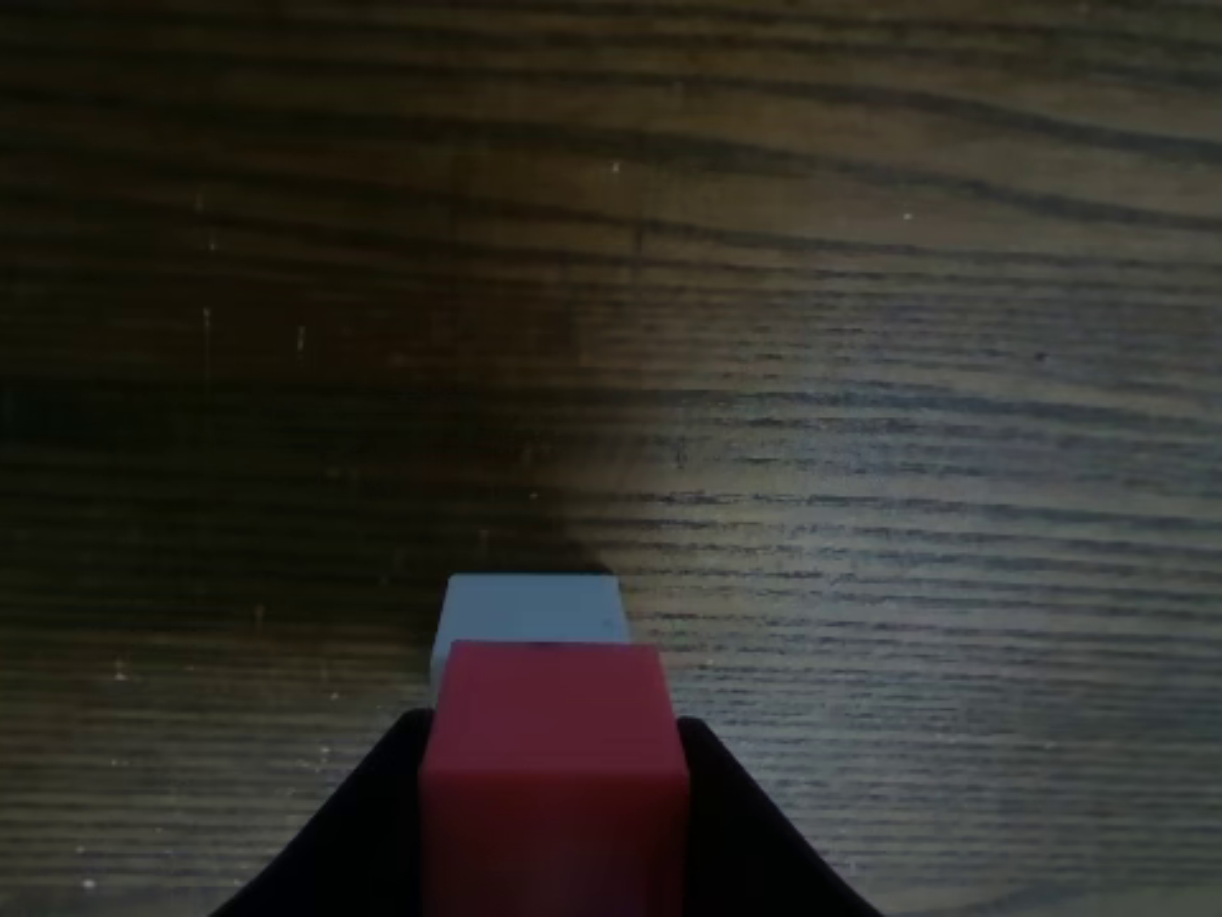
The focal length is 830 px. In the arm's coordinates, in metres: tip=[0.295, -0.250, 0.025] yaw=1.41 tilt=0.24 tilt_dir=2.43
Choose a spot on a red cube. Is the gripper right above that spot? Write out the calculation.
Red cube: at (548, 790)
Where the gripper would land: (544, 766)
Offset right in the image ~ -0.001 m
Offset up in the image ~ 0.011 m (measured parallel to the ground, though from here the point appears below the landing spot)
Image right, in the arm's axes = (cos(yaw), sin(yaw)) = (cos(1.41), sin(1.41)) = (0.160, 0.987)
Image up, in the arm's axes = (-sin(yaw), cos(yaw)) = (-0.987, 0.160)
Move = offset right * image right + offset up * image up = -0.001 * (0.160, 0.987) + 0.011 * (-0.987, 0.160) = (-0.011, 0.001) m
New position = tip + move = (0.295, -0.250) + (-0.011, 0.001) = (0.284, -0.249) m
Length of the move = sqrt((-0.011)**2 + 0.001**2) = 0.011 m
Lined up (within 0.02 m)? 0.011 < 0.02, so yes
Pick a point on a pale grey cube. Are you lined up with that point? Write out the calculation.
Pale grey cube: at (533, 612)
Where the gripper would land: (544, 766)
Offset right in the image ~ 0.000 m
Offset up in the image ~ 0.009 m
Image right, in the arm's axes = (cos(yaw), sin(yaw)) = (cos(1.41), sin(1.41)) = (0.160, 0.987)
Image up, in the arm's axes = (-sin(yaw), cos(yaw)) = (-0.987, 0.160)
Move = offset right * image right + offset up * image up = 0.000 * (0.160, 0.987) + 0.009 * (-0.987, 0.160) = (-0.009, 0.001) m
New position = tip + move = (0.295, -0.250) + (-0.009, 0.001) = (0.286, -0.249) m
Length of the move = sqrt((-0.009)**2 + 0.001**2) = 0.009 m
Lined up (within 0.02 m)? 0.009 < 0.02, so yes
